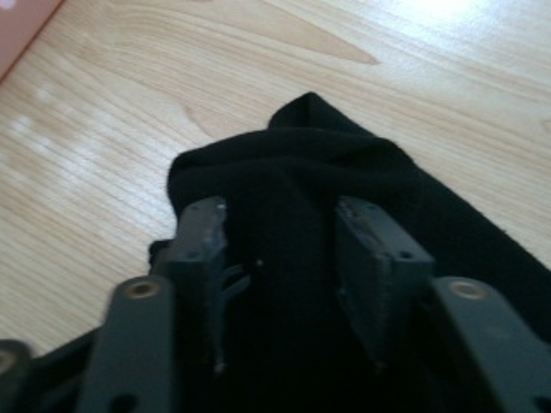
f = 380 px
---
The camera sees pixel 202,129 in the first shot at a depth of 5.3 inches.
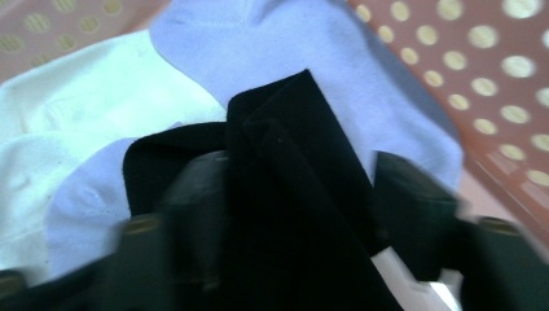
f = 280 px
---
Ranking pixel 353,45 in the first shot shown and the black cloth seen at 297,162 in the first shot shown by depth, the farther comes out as pixel 353,45 in the first shot shown.
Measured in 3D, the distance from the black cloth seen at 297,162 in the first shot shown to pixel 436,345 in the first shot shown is 2.2 inches.
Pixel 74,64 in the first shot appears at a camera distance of 5.5 inches.
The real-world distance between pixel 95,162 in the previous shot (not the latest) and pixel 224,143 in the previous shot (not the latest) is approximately 2.0 inches.
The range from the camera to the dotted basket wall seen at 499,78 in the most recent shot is 4.0 inches.
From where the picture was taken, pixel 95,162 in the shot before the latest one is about 5.0 inches away.
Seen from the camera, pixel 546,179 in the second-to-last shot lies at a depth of 5.4 inches.
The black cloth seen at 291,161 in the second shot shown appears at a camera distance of 3.3 inches.
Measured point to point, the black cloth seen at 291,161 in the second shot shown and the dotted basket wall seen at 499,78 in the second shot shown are 3.3 inches apart.
